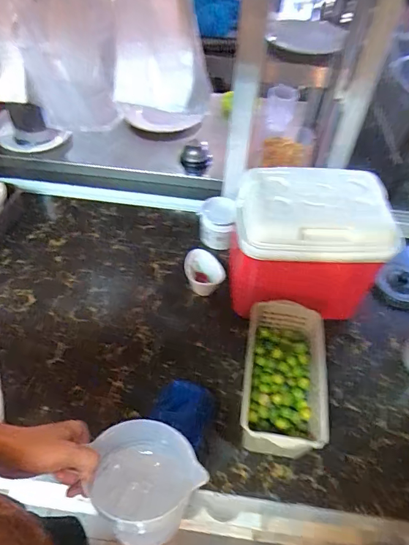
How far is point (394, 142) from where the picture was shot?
1.46m

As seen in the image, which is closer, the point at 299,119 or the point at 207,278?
the point at 207,278

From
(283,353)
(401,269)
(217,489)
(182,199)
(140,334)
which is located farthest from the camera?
(182,199)

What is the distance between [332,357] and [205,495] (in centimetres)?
37.9

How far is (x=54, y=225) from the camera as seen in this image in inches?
42.54

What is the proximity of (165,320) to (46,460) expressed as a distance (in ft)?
1.59

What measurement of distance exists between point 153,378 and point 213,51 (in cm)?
70.8

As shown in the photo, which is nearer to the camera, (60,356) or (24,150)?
(60,356)

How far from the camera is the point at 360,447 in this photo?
745 mm

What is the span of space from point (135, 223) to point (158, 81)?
40.0 cm

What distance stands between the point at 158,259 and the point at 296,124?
0.62 metres

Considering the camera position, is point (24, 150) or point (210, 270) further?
point (24, 150)

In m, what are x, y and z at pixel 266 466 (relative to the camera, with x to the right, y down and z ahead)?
(0.109, 0.340, 0.713)

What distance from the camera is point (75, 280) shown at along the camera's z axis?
3.151ft

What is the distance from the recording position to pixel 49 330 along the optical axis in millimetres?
881

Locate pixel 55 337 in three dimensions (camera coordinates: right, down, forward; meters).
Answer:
(-0.320, 0.140, 0.872)

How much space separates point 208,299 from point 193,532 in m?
0.81

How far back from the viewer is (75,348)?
856 mm

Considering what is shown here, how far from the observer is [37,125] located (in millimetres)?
1162

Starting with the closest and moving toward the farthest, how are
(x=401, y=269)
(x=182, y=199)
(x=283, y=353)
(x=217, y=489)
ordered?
1. (x=217, y=489)
2. (x=283, y=353)
3. (x=401, y=269)
4. (x=182, y=199)

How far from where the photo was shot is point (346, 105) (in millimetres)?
964

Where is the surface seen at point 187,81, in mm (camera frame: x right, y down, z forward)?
(-32, -353, 751)

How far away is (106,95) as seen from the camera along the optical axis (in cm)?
83.9
